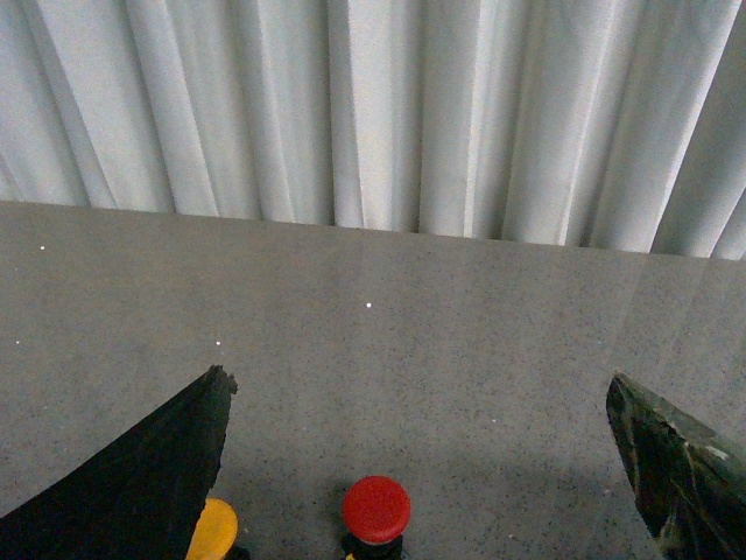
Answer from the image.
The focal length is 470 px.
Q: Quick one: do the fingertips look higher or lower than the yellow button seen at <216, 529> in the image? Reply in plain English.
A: In the image, the fingertips appear higher than the yellow button seen at <216, 529>.
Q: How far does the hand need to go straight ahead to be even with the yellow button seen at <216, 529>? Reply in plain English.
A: Along the gripper's pointing direction, the yellow button seen at <216, 529> lies ahead of the fingertips by 71 millimetres.
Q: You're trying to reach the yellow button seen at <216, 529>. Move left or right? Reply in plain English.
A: The yellow button seen at <216, 529> lies to the gripper's left.
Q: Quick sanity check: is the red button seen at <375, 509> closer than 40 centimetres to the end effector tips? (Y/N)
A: Y.
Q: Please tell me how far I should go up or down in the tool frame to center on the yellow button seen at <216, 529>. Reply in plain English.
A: The up/down offset of the yellow button seen at <216, 529> from the tool axis, in gripper coordinates, is 165 millimetres down.
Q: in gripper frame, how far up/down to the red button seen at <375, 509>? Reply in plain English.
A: For the arm to point straight at the red button seen at <375, 509>, its up/down shift in gripper coordinates is 160 millimetres down.
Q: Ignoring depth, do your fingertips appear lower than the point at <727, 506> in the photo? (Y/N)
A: N.
